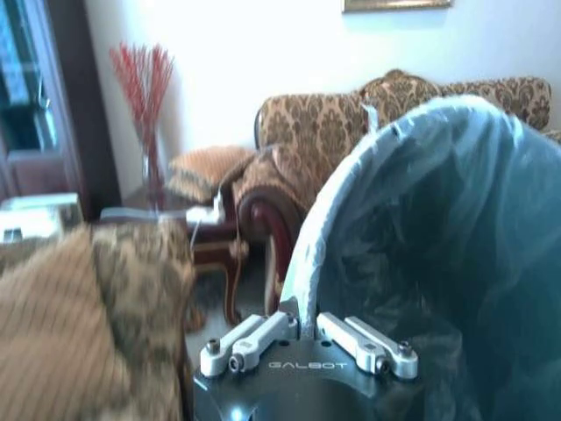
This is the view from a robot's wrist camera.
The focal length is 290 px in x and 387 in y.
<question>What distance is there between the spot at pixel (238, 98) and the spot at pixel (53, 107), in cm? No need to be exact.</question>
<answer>114 cm</answer>
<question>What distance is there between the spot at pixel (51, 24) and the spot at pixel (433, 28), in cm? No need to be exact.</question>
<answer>248 cm</answer>
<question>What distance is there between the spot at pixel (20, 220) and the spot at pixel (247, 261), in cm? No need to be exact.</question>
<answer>123 cm</answer>
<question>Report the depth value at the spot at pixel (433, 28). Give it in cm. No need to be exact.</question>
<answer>208 cm</answer>
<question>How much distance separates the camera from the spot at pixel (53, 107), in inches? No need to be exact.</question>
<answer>66 in</answer>
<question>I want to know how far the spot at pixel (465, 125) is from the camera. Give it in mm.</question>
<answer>209 mm</answer>
